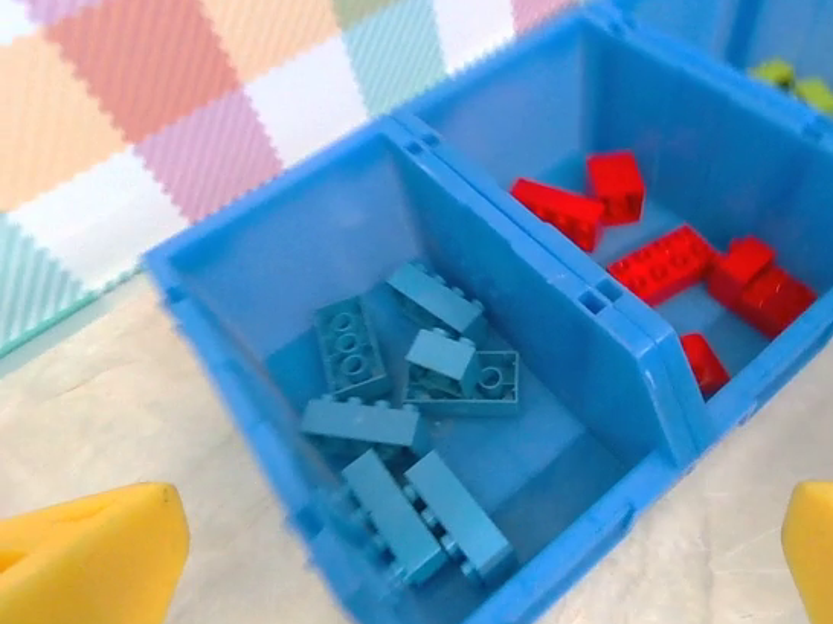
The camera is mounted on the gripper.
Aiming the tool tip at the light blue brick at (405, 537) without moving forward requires 0.036 metres left and 0.157 metres down.
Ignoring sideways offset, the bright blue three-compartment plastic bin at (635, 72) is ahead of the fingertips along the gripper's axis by 0.320 metres.
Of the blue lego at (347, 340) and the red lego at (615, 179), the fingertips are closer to the blue lego.
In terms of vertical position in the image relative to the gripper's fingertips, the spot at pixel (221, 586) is further down.
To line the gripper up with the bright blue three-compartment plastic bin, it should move 0.096 metres right and 0.031 metres up.
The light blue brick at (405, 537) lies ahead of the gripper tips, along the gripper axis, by 0.134 metres.
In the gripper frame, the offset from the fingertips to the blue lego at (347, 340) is 0.080 metres left, 0.116 metres down and 0.245 metres forward.
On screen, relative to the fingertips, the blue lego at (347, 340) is higher.
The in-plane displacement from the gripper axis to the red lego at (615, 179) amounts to 0.090 metres right and 0.037 metres down.
